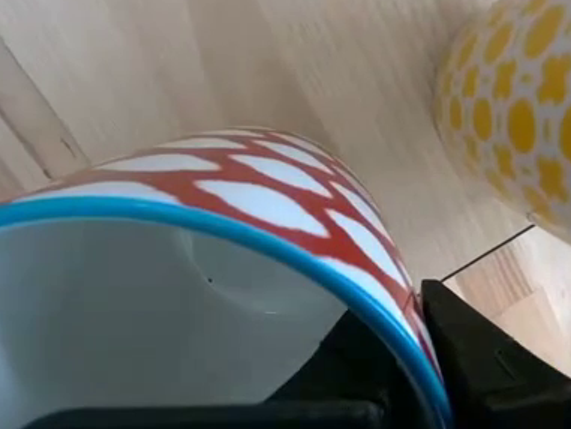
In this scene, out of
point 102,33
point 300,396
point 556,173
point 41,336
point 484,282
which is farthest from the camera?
point 484,282

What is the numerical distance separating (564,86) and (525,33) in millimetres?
25

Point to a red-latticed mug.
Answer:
(273,176)

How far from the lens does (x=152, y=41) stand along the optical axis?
0.161 metres

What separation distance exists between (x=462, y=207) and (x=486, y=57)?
80mm

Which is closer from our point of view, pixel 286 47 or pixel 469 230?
pixel 286 47

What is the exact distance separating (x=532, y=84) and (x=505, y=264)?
156mm

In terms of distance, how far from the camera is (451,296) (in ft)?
0.309

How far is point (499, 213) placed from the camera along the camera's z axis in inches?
7.73

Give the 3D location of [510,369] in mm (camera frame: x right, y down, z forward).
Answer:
(31, 21, 63)

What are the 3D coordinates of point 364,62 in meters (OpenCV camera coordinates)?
(0.029, -0.054, 0.171)

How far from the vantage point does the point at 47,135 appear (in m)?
0.207

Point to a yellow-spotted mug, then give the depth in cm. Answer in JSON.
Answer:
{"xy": [544, 116], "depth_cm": 9.6}

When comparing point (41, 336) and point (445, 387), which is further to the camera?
point (41, 336)

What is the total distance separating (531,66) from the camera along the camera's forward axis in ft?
0.333

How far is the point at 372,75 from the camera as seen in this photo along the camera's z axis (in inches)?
6.80

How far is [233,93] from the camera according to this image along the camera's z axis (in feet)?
0.553

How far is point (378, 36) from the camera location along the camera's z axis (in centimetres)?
16.9

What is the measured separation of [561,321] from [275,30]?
0.748 ft
